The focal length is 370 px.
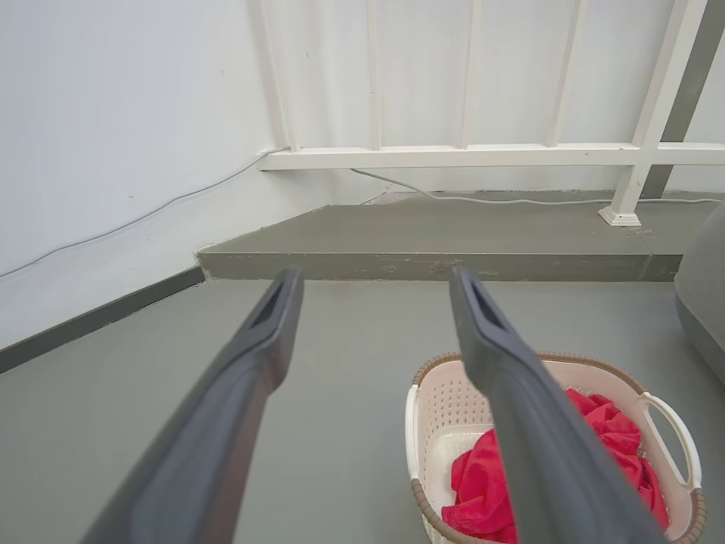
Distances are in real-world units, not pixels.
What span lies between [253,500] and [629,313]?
733mm

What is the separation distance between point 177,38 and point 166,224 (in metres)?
0.356

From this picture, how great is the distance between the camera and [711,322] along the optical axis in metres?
0.523

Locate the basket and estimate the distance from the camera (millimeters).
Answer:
(443, 394), 509 millimeters

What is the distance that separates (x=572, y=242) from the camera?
0.800 m

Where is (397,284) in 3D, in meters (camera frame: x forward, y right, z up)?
(0.827, 0.079, -0.027)

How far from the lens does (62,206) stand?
64.0 centimetres

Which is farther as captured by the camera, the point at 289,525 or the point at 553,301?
the point at 553,301

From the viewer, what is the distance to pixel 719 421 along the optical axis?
0.512 metres

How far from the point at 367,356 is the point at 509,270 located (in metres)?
0.371

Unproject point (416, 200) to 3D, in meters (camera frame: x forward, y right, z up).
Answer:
(1.012, 0.149, 0.199)

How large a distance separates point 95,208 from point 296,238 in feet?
1.320

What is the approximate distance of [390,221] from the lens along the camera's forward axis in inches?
36.17

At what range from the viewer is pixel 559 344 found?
65.6 cm

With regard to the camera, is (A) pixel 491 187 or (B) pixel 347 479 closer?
(B) pixel 347 479

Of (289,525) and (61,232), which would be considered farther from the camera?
(61,232)

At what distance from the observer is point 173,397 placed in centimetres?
62.0

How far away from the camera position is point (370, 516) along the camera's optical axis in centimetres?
46.1
